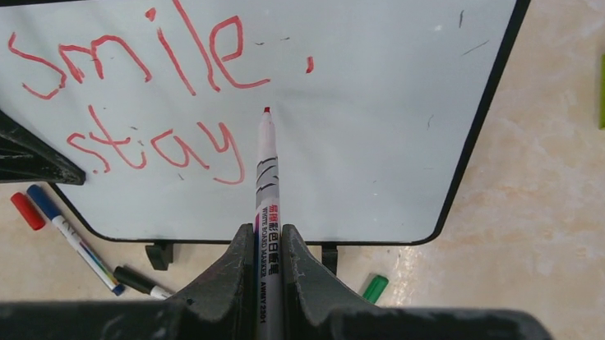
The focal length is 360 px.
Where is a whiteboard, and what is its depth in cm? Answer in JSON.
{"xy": [139, 77], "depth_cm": 19.7}
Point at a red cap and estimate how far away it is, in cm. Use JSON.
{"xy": [33, 217], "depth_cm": 35.3}
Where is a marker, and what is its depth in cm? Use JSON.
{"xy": [35, 192], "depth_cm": 35.2}
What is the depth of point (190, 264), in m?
0.337
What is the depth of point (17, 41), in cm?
18.6
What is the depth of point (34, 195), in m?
0.351
